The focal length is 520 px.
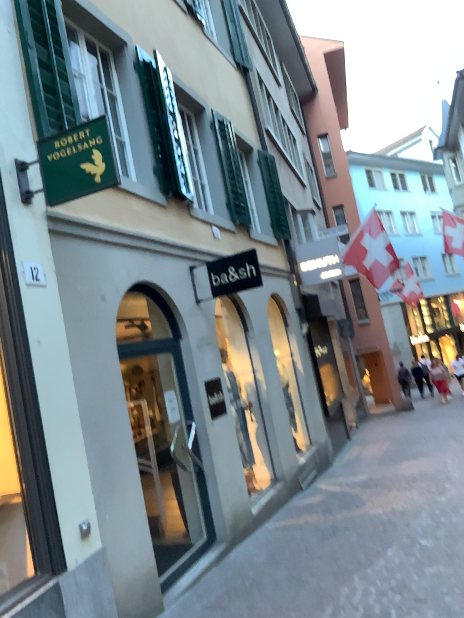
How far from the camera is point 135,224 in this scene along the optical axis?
472 centimetres

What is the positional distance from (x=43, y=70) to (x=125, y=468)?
3.10m

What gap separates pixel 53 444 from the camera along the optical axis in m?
3.22

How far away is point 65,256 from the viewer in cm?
378

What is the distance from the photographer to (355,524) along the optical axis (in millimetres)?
4945

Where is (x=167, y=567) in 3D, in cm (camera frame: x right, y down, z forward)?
(-54, 224, 439)

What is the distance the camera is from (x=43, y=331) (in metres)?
3.36

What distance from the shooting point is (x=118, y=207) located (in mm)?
4750

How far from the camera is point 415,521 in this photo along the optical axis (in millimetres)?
4730

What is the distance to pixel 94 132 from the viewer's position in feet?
11.1

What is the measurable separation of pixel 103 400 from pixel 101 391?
7 cm

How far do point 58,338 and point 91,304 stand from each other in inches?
21.8

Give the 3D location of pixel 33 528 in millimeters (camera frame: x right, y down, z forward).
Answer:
(-1154, 1327, 3053)

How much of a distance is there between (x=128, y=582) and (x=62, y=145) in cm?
301

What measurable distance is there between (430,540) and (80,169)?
3.93 meters

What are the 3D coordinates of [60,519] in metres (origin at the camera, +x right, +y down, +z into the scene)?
(-1.03, 1.31, 3.14)

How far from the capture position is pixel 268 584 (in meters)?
3.98
